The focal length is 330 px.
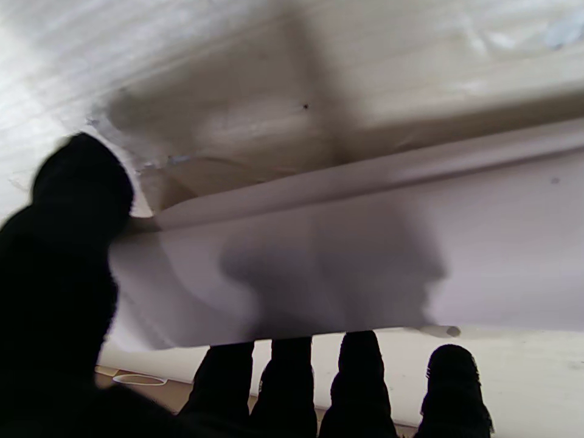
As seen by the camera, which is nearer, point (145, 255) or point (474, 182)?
point (474, 182)

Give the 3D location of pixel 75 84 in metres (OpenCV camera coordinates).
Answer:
(-0.054, -0.034, 0.083)

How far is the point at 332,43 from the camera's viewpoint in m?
0.062

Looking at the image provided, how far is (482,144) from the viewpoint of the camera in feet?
0.228

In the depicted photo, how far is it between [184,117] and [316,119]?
1.34 inches

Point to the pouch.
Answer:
(403,255)

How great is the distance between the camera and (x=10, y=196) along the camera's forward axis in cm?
14.2

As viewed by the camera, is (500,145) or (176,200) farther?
(176,200)

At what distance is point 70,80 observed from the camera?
0.271 feet

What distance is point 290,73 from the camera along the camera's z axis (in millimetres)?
69

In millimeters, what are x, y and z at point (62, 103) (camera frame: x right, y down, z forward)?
(-62, -31, 89)

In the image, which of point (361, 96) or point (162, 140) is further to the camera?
point (162, 140)

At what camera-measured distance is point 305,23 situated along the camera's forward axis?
6.0 cm

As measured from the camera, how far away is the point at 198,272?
0.096 m

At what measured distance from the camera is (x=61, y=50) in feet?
0.250

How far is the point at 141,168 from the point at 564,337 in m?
0.169

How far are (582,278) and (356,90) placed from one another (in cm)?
7.3

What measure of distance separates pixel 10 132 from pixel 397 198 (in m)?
0.120
